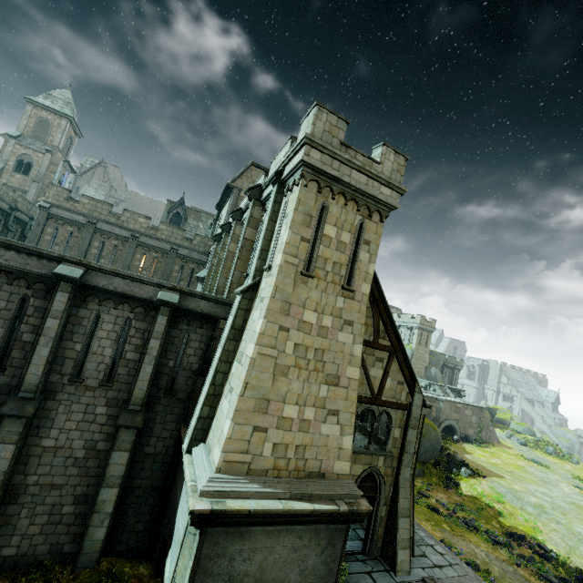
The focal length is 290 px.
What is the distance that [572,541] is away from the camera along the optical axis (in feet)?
66.3

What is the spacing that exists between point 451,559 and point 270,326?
49.6ft

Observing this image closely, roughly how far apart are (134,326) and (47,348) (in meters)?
2.62

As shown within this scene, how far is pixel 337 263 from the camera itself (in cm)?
980

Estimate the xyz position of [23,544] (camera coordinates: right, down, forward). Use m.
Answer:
(-8.69, 8.18, 9.44)

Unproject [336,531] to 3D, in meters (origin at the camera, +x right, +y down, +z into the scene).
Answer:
(1.32, 7.04, 8.55)

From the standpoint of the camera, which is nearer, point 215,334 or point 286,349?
point 286,349

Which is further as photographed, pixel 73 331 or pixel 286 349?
pixel 73 331

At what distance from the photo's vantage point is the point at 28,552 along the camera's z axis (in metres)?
9.47

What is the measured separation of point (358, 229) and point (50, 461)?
13.2 m

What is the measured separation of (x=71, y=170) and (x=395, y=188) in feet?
177

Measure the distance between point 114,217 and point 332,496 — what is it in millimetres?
25545

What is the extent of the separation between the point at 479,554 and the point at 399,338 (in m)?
14.7

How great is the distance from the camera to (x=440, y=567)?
42.8ft

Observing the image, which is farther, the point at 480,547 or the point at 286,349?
the point at 480,547

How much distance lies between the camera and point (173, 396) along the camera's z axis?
11602mm

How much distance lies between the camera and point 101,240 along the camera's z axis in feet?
79.2

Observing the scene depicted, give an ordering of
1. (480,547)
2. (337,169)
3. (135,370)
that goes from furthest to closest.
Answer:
(480,547), (135,370), (337,169)

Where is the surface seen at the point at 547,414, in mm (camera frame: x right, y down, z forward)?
(62403, 29816, 70938)

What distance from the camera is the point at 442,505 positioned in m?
21.7

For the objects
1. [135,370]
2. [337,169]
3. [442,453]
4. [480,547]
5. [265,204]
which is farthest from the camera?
[442,453]

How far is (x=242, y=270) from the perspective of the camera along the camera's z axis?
41.8ft

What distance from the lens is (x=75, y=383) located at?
34.1ft
